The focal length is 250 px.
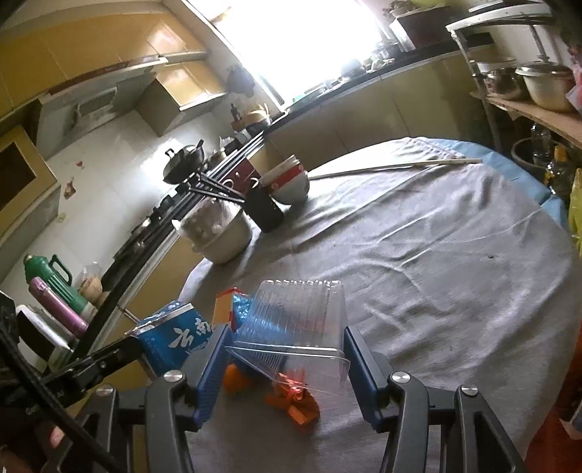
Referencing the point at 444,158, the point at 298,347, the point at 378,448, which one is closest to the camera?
the point at 298,347

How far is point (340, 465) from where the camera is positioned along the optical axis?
0.143 meters

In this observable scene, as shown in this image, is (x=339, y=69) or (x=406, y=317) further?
(x=339, y=69)

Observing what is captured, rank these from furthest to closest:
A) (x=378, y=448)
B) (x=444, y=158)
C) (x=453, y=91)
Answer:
(x=453, y=91)
(x=444, y=158)
(x=378, y=448)

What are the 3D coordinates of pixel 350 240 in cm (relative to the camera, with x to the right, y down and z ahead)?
(9.8, 0.5, 39.7)

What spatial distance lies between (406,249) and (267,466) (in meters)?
0.315

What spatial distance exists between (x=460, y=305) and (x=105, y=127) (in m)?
1.854

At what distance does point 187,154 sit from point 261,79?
121.6 cm

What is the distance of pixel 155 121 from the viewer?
4.716 ft

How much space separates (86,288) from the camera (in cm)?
71.4

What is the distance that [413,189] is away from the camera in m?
0.399

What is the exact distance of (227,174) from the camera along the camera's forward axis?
3.792 ft

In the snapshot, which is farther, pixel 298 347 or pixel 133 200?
pixel 133 200

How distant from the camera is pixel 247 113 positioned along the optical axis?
1.959 m

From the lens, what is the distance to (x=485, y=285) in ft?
0.639

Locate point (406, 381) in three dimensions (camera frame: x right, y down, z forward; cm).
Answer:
(3.9, 4.6, 6.4)

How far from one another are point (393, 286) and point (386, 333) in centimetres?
6.4

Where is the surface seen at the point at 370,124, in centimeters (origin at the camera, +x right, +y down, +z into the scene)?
(48.9, -70.3, 136.1)

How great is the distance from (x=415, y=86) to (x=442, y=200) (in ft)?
4.091

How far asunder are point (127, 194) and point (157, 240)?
0.743 metres

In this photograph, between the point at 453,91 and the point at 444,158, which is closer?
the point at 444,158

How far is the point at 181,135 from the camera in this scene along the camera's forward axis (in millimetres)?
1717

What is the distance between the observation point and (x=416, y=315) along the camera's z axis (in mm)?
228
